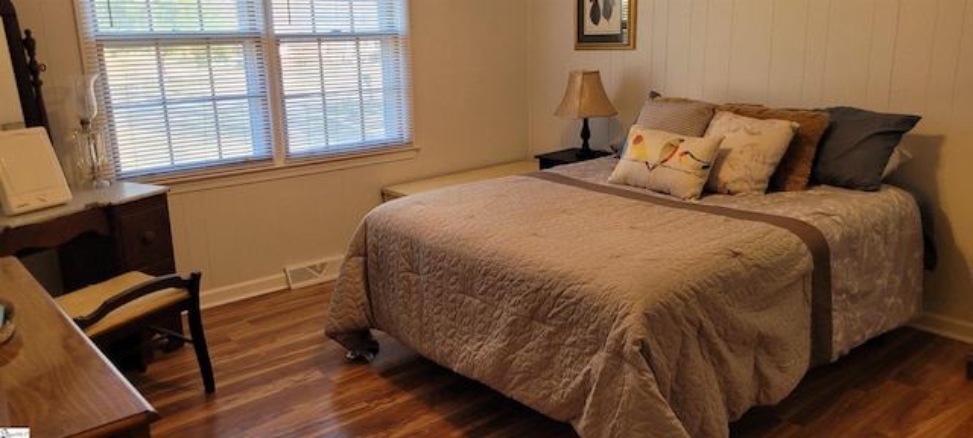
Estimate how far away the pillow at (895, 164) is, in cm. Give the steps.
Edges: (882, 176), (910, 152)
Real size ≈ 15.2 cm
Size in pixels = √((910 − 882)² + (176 − 152)²) = 37 px
Focal length ≈ 740 px
Distance from the camera = focal length × real size / size in pixels = 740 × 15.2 / 37 = 304.0 cm
